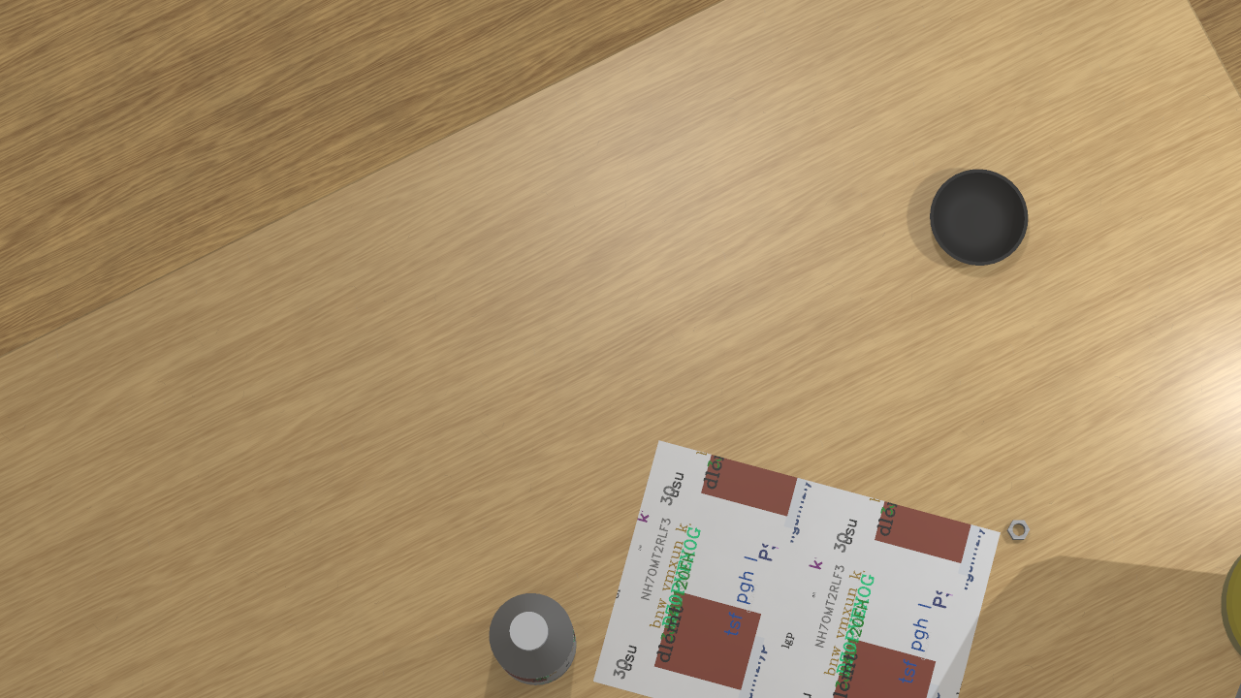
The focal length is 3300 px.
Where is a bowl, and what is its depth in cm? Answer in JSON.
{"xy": [978, 217], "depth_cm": 280.8}
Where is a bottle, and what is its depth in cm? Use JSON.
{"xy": [532, 639], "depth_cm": 258.4}
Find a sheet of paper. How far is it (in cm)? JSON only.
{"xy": [789, 589], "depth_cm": 276.5}
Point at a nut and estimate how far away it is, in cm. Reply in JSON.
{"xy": [1018, 523], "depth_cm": 276.4}
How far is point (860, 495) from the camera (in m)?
2.777
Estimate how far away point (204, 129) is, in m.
3.604
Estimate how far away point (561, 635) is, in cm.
262.3
